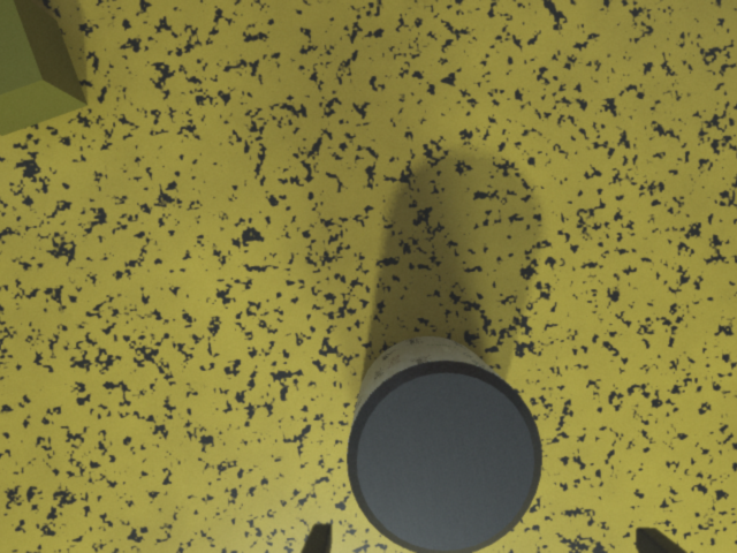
Operator: i need the depth for the can at (441, 448)
Robot: Looking through the camera, the can at (441, 448) is about 25.1cm away.
Operator: Can you tell how far pixel (706, 357) is from the camera?
Robot: The z-distance from the camera to pixel (706, 357) is 35.7cm.
Operator: Give me the range from the camera to pixel (365, 273).
Robot: Relative to the camera, pixel (365, 273) sits at a depth of 36.2cm.
Operator: How far does the camera sit from pixel (69, 406)?
Robot: The camera is separated from pixel (69, 406) by 36.6cm.
Operator: How far does the camera sit from pixel (533, 78)?
Robot: The camera is separated from pixel (533, 78) by 35.9cm.
Operator: How far does pixel (233, 45) lie from the point of view of this shot?
Robot: The depth at pixel (233, 45) is 36.4cm.
Operator: How far back from the lens is pixel (514, 292)?
Robot: Measured from the camera, pixel (514, 292) is 36.0cm away.
